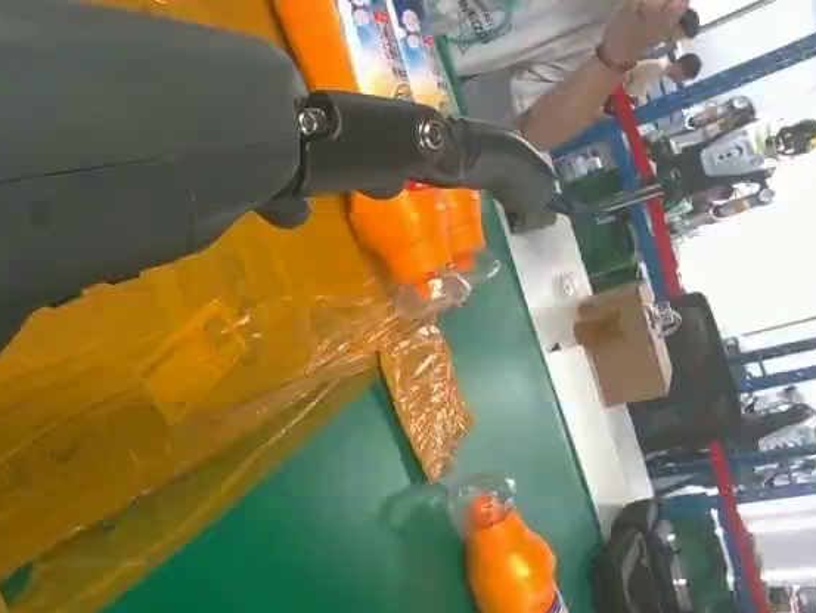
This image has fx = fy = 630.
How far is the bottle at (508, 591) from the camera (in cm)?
52.4
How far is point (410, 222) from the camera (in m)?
0.467
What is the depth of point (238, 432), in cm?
34.6
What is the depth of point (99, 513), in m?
0.263
